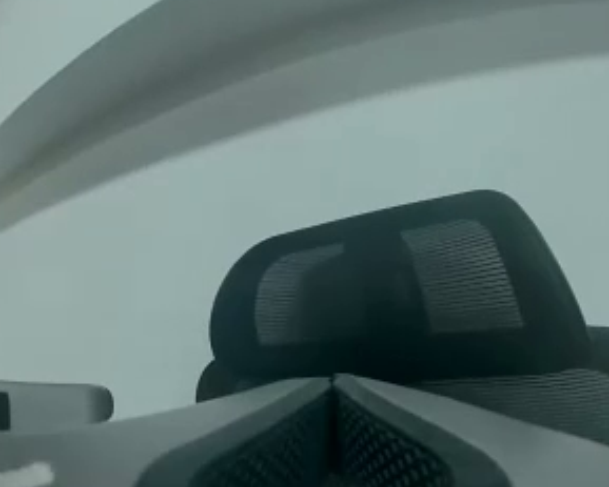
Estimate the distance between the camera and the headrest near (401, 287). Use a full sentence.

The headrest near (401, 287) has a depth from the camera of 317 mm.

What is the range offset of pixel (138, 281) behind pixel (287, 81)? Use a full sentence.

Subtracting the depth of pixel (287, 81) from that of pixel (138, 281) gives 92 mm.

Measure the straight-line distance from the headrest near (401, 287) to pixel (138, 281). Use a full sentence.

The vector from the headrest near (401, 287) to pixel (138, 281) has a length of 466 mm.

